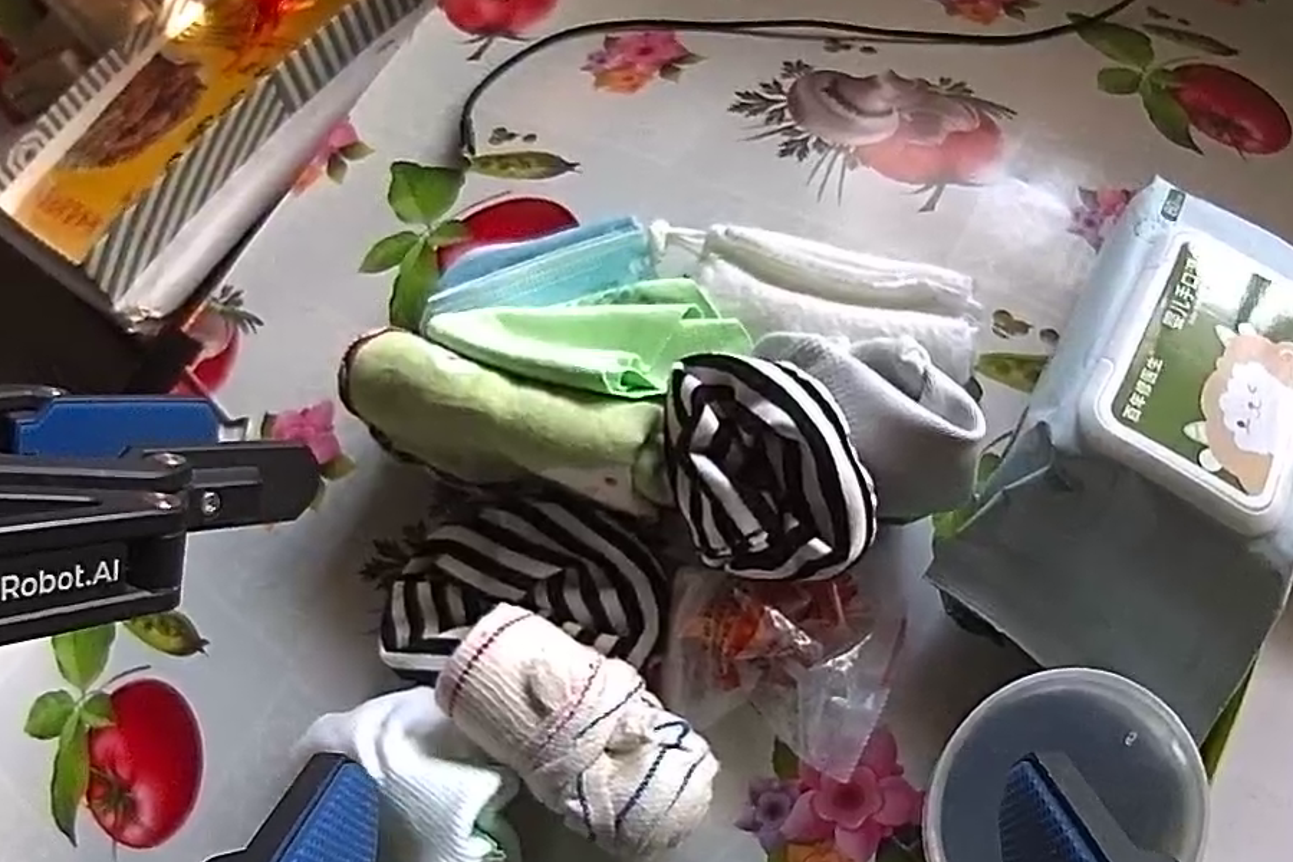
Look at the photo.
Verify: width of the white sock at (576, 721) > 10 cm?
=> no
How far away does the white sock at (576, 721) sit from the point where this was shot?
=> 22.5 cm
